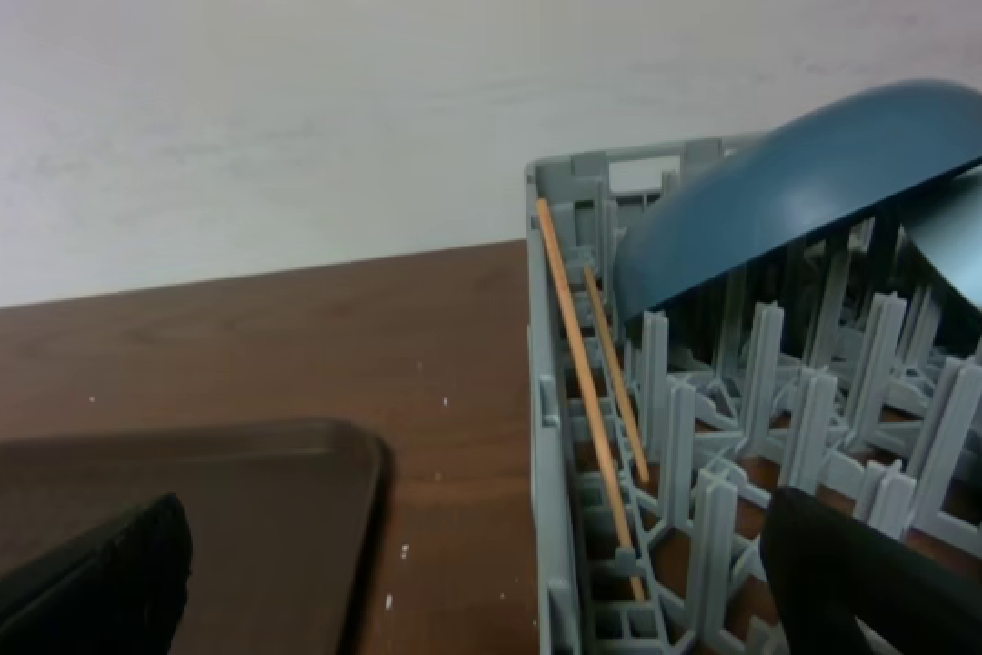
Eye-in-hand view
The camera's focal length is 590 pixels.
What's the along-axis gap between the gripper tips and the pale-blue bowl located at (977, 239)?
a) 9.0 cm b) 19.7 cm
b
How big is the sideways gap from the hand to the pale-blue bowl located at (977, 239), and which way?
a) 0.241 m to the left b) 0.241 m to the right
b
